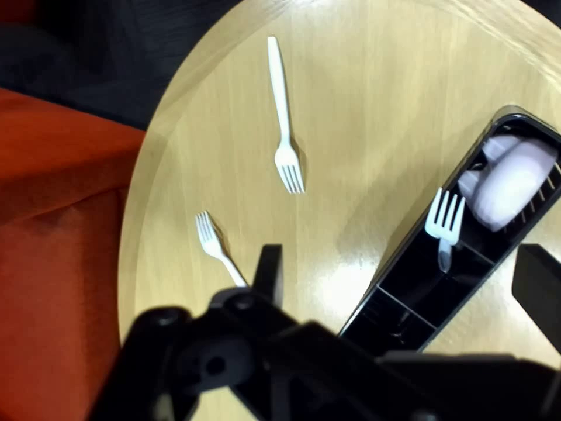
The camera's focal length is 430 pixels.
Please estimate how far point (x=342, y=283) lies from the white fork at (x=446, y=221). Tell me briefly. Close to 21.1 centimeters.
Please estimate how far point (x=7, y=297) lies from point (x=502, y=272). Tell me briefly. Close to 97.9 centimeters.
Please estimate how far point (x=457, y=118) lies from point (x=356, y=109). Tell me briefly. Close to 9.3 centimeters.
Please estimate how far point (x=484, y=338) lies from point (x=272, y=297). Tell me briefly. Close to 38.1 centimeters.
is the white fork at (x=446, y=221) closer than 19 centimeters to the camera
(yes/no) no
